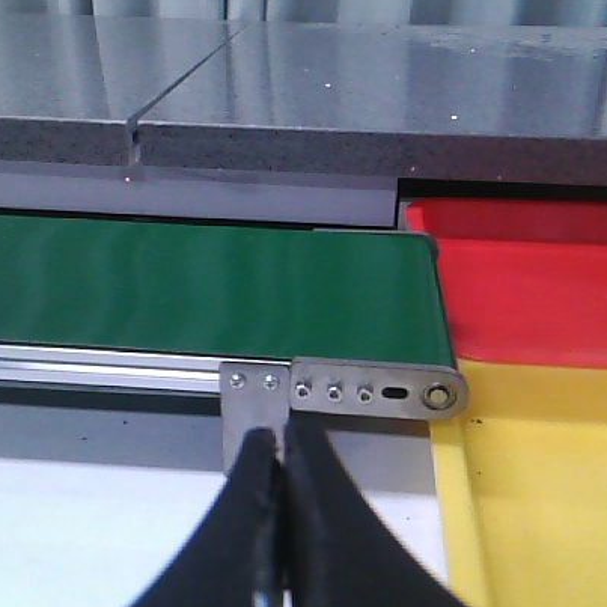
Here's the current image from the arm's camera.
[request] Tell me whether the yellow tray seen at column 600, row 493 is left or right of the end effector.
[A] right [B] left
[reply] [A] right
[request] What advance is still needed to bring the fingertips level with the yellow tray seen at column 600, row 493?
[A] 572 mm [B] 342 mm [C] 204 mm
[reply] [C] 204 mm
[request] What's the image-vertical offset of the yellow tray seen at column 600, row 493 from the gripper's line in the wrist camera?
[A] 151 mm up [B] 151 mm down
[reply] [B] 151 mm down
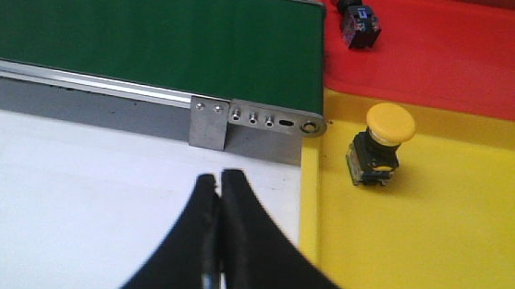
[request] Tell me whether the yellow tray seen at column 421, row 244 is left or right of the end effector.
[A] right [B] left
[reply] [A] right
[request] What advance is still needed to bring the fingertips level with the yellow tray seen at column 421, row 244?
[A] 99 mm [B] 205 mm [C] 425 mm
[reply] [B] 205 mm
[request] What's the image-vertical offset of the yellow tray seen at column 421, row 244 from the gripper's line in the wrist camera?
[A] 181 mm down [B] 181 mm up
[reply] [A] 181 mm down
